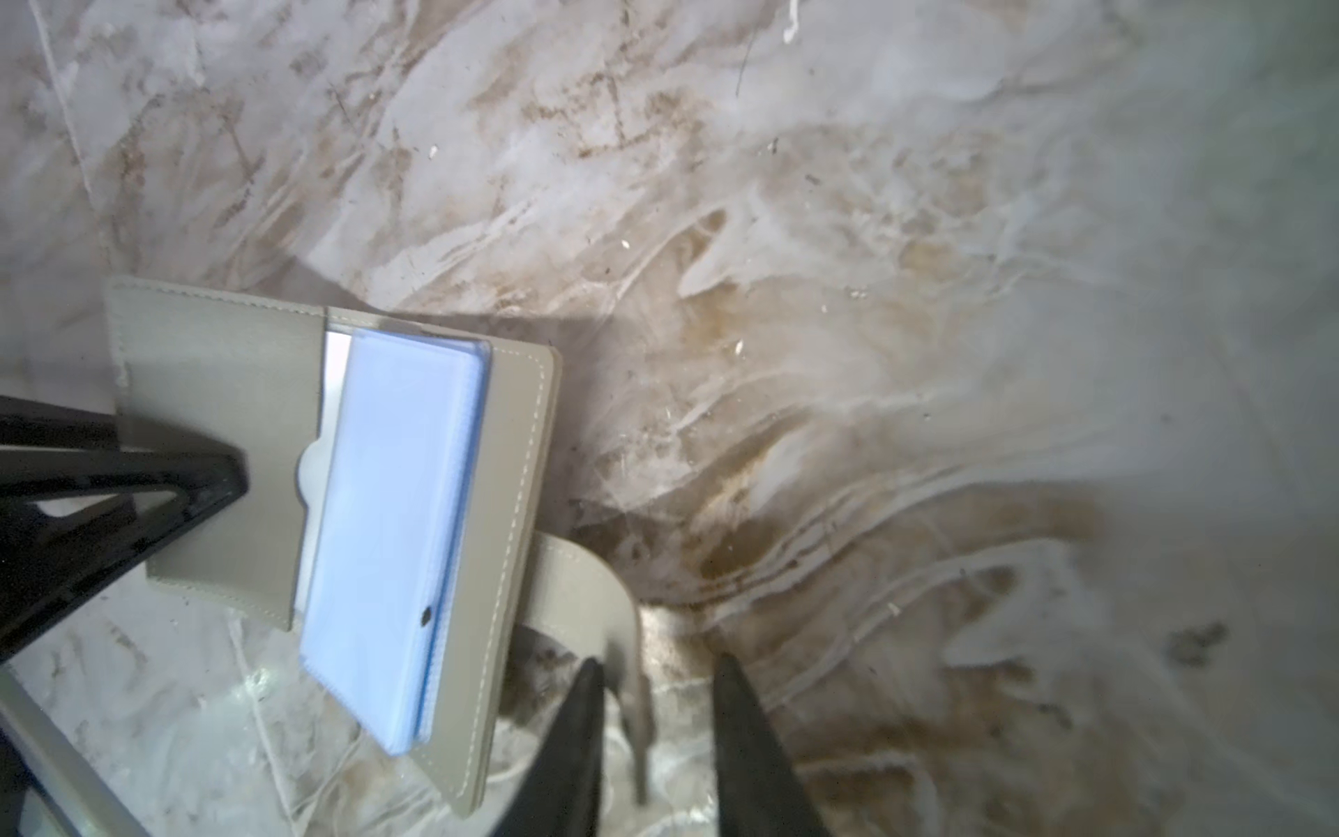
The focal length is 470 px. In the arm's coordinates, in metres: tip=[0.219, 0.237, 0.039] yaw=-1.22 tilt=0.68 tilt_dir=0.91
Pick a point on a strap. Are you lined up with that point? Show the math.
Strap: at (602, 586)
Spot straight below the gripper: (685, 648)
Error right in the picture ≈ -0.014 m
Error up in the picture ≈ 0.016 m
Picture right, in the arm's axes = (cos(yaw), sin(yaw)) = (cos(-1.22), sin(-1.22)) = (0.344, -0.939)
Picture up, in the arm's axes = (-sin(yaw), cos(yaw)) = (0.939, 0.344)
Move = error right × picture right + error up × picture up = -0.014 × (0.344, -0.939) + 0.016 × (0.939, 0.344) = (0.010, 0.019) m
New position = tip + move = (0.219, 0.237) + (0.010, 0.019) = (0.229, 0.256) m
Length of the move = √(0.010² + 0.019²) = 0.021 m
Lined up (within 0.02 m)? 0.021 ≥ 0.02, so no
